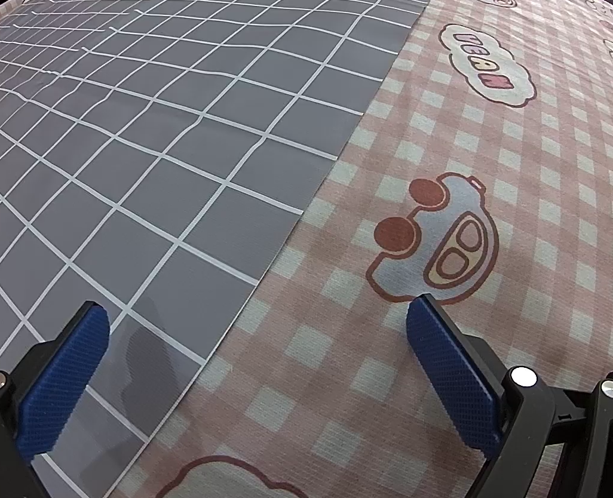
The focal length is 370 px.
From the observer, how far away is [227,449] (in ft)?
0.33

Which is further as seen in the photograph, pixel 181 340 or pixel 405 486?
pixel 181 340

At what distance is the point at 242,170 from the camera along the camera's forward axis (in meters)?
0.16

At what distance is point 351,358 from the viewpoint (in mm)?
116

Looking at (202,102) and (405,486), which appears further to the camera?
(202,102)

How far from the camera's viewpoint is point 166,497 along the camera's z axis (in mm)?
90

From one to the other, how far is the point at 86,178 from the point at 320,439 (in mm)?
158

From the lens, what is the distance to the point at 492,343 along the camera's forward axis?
0.380ft

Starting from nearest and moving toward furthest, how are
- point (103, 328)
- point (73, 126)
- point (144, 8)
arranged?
point (103, 328), point (73, 126), point (144, 8)

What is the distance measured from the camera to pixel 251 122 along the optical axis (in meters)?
0.17

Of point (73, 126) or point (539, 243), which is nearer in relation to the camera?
point (539, 243)

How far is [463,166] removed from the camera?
0.516 feet

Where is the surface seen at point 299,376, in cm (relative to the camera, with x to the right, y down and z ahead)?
(-0.1, 4.1, 11.3)

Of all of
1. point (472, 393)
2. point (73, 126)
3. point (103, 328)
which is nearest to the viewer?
point (472, 393)

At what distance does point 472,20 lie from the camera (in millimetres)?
236

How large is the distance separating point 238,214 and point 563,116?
20.2 centimetres

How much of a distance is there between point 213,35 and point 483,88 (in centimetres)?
18.6

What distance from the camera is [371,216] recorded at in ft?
0.47

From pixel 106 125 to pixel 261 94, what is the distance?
92 mm

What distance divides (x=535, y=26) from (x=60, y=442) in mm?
420

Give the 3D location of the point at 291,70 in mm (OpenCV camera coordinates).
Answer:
(-7, -103, 197)

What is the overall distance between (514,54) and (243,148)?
210mm

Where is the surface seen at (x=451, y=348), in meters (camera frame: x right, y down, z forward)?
(0.039, 0.027, 0.090)
